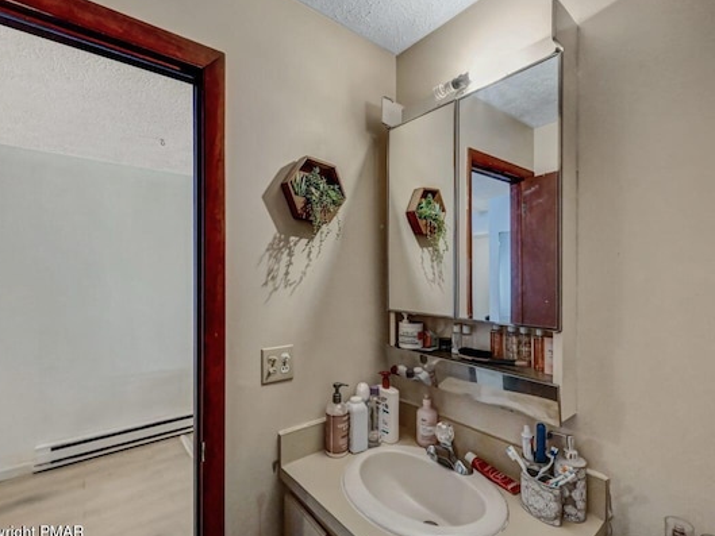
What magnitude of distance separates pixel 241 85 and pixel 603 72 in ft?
3.18

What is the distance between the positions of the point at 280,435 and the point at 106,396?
2.09 meters

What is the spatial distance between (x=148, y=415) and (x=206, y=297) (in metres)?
2.20

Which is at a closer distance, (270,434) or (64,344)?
(270,434)

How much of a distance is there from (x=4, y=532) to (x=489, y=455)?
7.72 ft

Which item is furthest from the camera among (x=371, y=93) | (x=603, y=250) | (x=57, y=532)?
(x=57, y=532)

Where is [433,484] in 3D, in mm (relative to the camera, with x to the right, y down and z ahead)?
(235, 678, 1047)

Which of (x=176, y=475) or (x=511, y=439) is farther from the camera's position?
(x=176, y=475)

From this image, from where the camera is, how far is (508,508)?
2.82 feet

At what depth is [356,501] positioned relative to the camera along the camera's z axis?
86cm

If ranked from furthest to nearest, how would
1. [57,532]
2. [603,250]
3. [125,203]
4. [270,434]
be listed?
[125,203] → [57,532] → [270,434] → [603,250]

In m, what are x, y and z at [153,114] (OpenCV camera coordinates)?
(-1.01, -0.76, 1.61)

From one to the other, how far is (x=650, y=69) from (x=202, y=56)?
43.6 inches

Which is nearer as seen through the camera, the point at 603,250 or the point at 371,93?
the point at 603,250

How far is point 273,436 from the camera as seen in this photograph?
1.04 meters

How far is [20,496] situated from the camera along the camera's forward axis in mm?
1854

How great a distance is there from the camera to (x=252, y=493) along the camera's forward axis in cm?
99

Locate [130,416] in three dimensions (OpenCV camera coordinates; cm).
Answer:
(-168, 110, 240)

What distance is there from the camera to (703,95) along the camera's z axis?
2.36 feet

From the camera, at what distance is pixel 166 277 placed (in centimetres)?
259

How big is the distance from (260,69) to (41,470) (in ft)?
9.18

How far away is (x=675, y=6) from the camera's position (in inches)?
29.7

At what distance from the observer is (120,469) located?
208 centimetres
